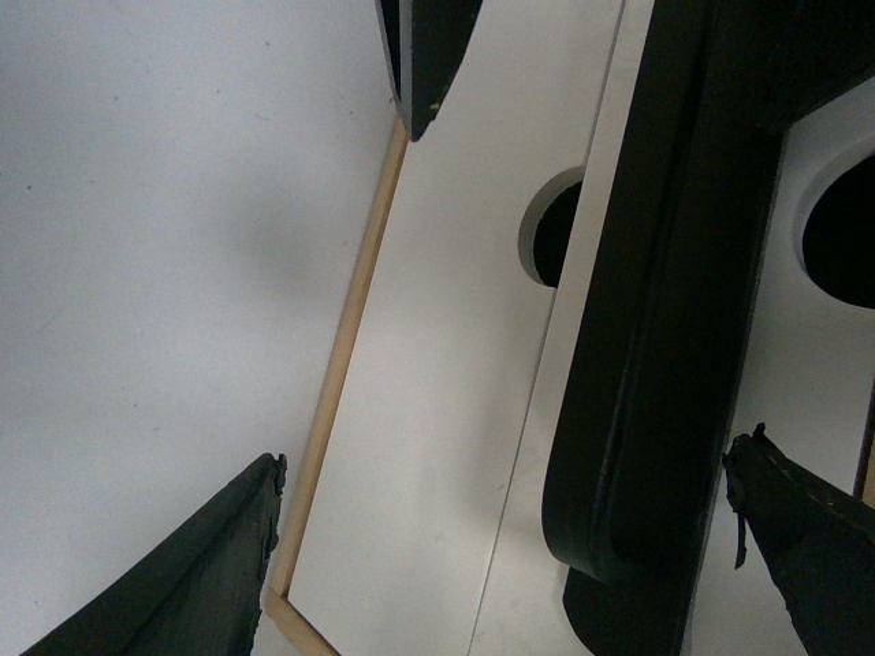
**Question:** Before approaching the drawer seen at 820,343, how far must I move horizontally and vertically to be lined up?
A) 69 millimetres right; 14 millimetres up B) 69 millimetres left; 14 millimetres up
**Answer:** A) 69 millimetres right; 14 millimetres up

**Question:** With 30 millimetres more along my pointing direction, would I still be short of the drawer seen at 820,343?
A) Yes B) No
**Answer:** B) No

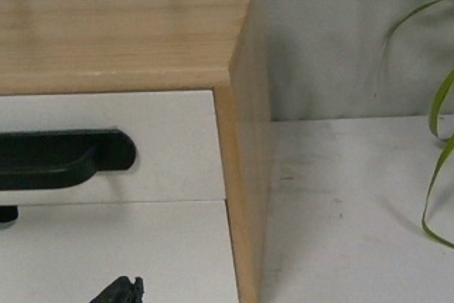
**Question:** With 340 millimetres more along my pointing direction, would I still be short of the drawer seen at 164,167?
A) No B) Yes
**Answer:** A) No

